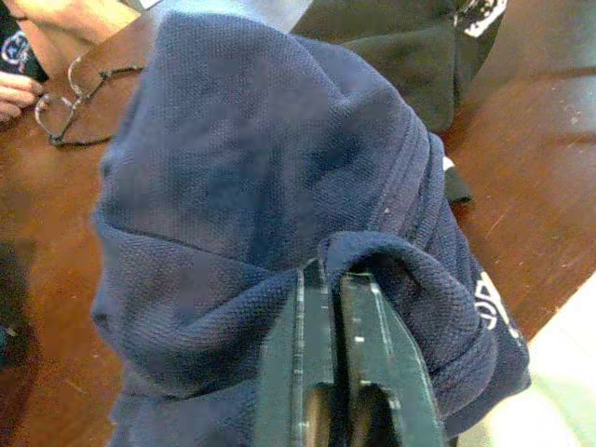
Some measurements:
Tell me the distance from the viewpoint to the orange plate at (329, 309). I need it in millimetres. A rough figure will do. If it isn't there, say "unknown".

unknown

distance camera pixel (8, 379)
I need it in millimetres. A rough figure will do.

Looks like 287 mm.

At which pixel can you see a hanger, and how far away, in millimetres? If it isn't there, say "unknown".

unknown

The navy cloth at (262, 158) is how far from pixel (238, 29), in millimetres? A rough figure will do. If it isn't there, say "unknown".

roughly 39 mm

